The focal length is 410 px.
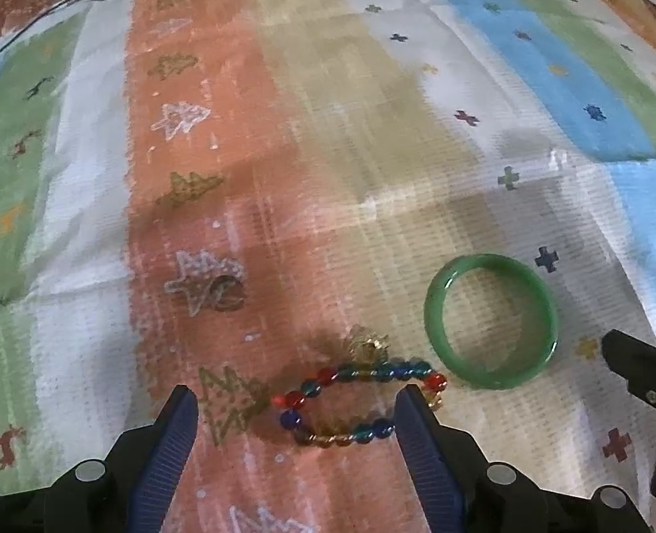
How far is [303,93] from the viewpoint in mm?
274

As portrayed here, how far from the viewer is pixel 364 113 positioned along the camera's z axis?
26.4cm

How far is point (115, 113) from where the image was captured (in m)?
0.268

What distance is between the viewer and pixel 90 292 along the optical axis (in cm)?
19.9

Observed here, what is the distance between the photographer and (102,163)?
0.246 metres

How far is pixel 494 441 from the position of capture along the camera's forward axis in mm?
173

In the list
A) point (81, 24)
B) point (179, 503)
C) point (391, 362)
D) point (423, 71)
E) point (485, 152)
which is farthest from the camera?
point (81, 24)

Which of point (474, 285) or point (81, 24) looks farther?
point (81, 24)

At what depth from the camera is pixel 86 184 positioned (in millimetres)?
237

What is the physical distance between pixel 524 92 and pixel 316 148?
0.601 ft

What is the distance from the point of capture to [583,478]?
0.526 feet

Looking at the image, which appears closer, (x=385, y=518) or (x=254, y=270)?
(x=385, y=518)

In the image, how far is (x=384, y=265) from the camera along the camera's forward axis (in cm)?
21.5

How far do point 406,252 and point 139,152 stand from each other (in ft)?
0.610

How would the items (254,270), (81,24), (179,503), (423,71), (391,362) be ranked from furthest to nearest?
(81,24) → (423,71) → (254,270) → (391,362) → (179,503)

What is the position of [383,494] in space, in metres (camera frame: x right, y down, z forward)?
(0.027, 0.102, 0.162)

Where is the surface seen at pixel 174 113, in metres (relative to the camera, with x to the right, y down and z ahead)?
(-0.108, -0.112, 0.266)

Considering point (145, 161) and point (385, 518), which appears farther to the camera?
point (145, 161)

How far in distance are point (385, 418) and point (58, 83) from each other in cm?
38.4

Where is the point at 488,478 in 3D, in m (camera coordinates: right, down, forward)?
(0.035, 0.044, 0.074)

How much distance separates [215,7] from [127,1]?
0.423 feet

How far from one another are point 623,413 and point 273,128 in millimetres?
276

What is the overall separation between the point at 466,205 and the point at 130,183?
0.683 ft
